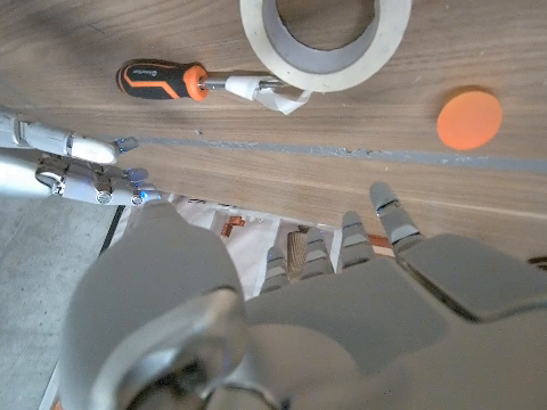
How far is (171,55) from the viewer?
0.867ft

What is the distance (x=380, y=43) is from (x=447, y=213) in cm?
29.8

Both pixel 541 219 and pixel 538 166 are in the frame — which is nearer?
pixel 538 166

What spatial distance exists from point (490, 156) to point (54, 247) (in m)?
1.230

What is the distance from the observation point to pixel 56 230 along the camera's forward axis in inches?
35.85

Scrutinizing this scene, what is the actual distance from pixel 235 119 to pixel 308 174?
0.139 metres

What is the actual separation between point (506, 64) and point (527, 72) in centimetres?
1.7

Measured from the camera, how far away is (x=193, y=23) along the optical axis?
0.748 ft

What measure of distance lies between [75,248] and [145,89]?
918 mm

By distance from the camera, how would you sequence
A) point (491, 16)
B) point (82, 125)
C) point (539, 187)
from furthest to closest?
point (82, 125) > point (539, 187) > point (491, 16)

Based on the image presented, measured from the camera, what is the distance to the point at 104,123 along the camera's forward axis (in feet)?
1.414

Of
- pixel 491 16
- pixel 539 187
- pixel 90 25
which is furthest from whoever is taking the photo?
pixel 539 187

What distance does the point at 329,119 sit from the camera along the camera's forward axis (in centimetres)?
29.0

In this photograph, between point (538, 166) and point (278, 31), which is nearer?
point (278, 31)

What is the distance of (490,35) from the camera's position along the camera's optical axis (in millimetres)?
187

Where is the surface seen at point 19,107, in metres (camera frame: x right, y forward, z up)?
(-0.494, 0.463, 0.174)

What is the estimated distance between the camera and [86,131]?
0.475 m

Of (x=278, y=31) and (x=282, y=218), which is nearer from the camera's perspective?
(x=278, y=31)

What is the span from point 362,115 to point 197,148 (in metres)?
0.265

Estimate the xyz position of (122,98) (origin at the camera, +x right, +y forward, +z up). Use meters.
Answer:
(-0.217, 0.352, 0.140)

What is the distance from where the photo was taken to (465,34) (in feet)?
0.621

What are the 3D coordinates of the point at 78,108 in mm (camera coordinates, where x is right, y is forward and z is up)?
(-330, 409, 149)

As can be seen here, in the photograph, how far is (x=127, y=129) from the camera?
424 mm
